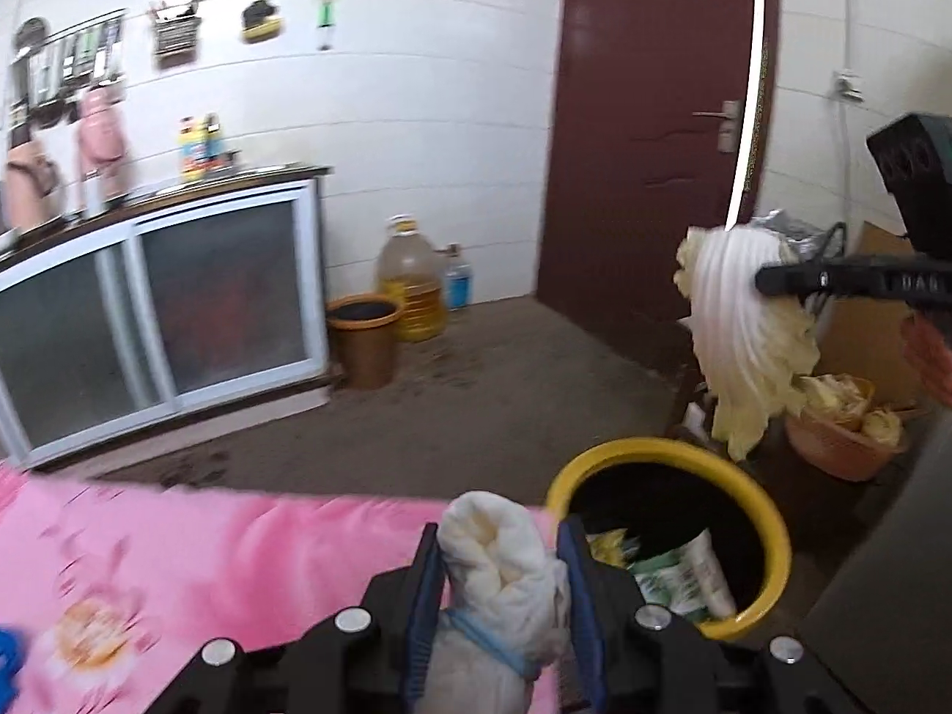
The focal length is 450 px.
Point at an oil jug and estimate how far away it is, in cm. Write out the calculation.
Location: (411, 288)
Edges: (376, 282), (442, 276)
Apparent size = √((442 − 376)² + (282 − 276)²) = 66 px
Actual size ≈ 26.3 cm
Distance from the camera = focal length × actual size ÷ apparent size = 450 × 26.3 ÷ 66 = 179.3 cm
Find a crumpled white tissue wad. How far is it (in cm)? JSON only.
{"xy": [494, 600], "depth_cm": 9.3}
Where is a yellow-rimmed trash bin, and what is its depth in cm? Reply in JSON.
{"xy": [765, 526], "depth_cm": 43.2}
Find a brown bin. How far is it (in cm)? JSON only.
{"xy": [363, 339], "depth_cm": 134.2}
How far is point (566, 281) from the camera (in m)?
2.018
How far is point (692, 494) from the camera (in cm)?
53.2
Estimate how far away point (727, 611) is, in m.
0.343
